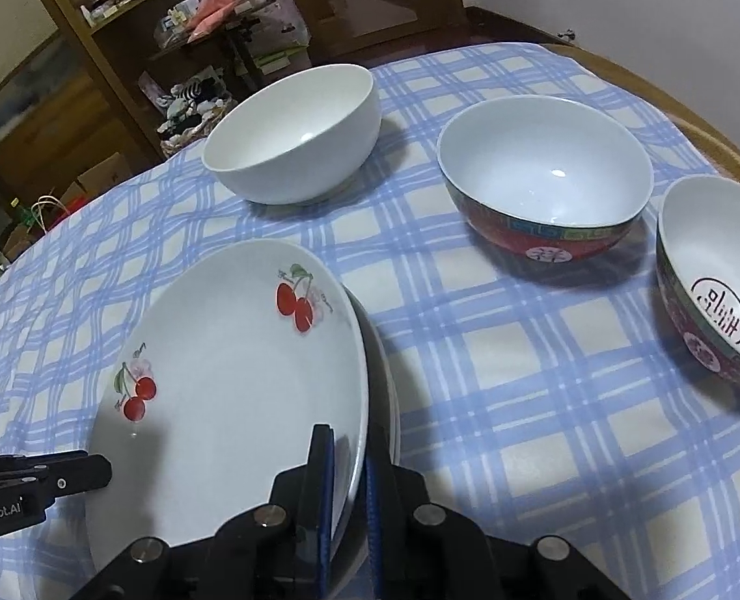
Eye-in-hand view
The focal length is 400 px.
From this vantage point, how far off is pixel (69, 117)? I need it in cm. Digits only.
104.5
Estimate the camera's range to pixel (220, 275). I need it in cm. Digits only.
18.8
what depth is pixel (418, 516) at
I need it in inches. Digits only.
2.8
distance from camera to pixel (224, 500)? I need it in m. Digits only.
0.150
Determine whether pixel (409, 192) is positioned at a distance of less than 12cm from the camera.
no
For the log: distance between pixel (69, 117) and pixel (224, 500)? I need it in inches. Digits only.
61.3
